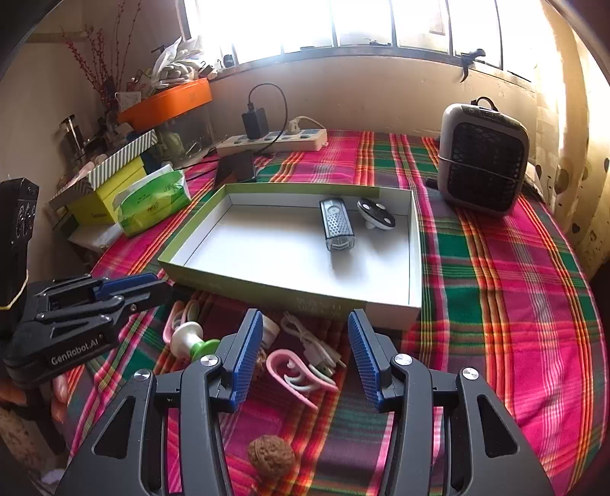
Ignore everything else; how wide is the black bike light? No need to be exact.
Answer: 1 inch
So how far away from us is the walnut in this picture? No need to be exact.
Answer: 4 inches
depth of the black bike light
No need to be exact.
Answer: 9 inches
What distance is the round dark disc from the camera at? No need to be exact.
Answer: 9 inches
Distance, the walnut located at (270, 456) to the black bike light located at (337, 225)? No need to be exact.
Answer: 8 inches
